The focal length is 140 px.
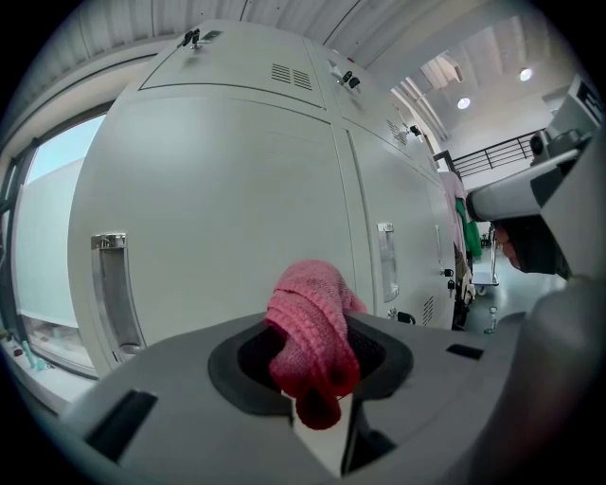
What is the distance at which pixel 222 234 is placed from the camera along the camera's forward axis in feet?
0.328

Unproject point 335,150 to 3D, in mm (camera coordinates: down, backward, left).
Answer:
(-117, -163, -39)

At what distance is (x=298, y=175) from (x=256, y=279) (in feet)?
0.344

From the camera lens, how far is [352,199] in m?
0.164

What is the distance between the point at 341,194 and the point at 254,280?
128 millimetres

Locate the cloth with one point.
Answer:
(308, 327)

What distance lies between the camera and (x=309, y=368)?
0.064m

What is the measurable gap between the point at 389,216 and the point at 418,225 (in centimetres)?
11.4

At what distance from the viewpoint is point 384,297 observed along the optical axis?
17.2 cm

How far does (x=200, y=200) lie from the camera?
9.4cm

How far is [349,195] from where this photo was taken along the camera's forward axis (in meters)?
0.162

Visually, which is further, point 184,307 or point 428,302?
point 428,302

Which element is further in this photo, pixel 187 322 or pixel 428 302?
pixel 428 302

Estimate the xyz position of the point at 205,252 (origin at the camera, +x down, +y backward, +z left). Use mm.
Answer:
(9, -93, 73)

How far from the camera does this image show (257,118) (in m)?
0.120

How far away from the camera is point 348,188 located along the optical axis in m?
0.163

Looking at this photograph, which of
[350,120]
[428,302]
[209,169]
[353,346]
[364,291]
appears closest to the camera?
[353,346]

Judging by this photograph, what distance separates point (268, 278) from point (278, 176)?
3.59 inches
